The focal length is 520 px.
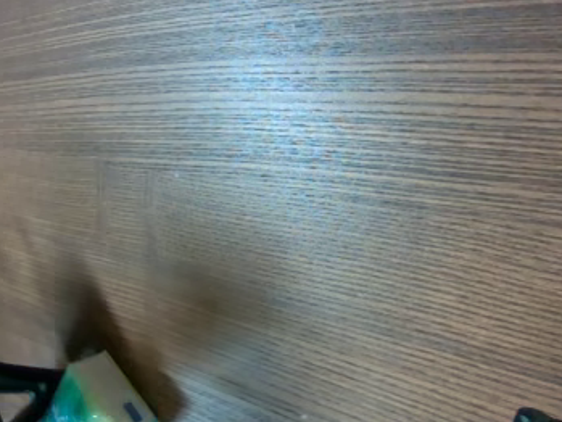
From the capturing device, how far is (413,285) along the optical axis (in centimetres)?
19.0

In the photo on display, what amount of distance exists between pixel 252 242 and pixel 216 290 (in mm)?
31

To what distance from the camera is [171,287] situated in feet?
0.83

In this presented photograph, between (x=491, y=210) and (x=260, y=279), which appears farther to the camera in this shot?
(x=260, y=279)

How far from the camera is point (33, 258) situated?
31.1 centimetres

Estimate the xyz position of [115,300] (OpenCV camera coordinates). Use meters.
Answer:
(-0.089, 0.048, 0.275)

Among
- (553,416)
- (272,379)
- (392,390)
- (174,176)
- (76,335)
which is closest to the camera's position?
(553,416)

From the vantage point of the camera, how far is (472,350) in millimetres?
180

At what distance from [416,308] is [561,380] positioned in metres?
0.05

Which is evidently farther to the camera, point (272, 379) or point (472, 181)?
point (272, 379)

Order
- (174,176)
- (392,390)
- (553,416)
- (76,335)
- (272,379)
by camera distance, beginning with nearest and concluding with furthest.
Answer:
(553,416), (392,390), (272,379), (174,176), (76,335)

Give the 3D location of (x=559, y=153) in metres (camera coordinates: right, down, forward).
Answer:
(0.085, -0.017, 0.164)

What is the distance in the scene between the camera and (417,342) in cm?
19.0

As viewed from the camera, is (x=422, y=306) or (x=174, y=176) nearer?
(x=422, y=306)

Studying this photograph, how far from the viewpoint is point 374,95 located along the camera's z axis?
19.3cm

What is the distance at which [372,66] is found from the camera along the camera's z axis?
0.19 metres

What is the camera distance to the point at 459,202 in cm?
18.0

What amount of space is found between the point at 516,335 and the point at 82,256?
0.22 m

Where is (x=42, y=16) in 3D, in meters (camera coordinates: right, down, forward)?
(-0.133, -0.108, 0.289)

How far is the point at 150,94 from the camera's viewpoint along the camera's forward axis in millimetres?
251

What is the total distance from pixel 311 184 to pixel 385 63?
0.05 meters

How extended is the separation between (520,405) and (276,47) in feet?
0.52

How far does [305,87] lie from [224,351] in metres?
0.12
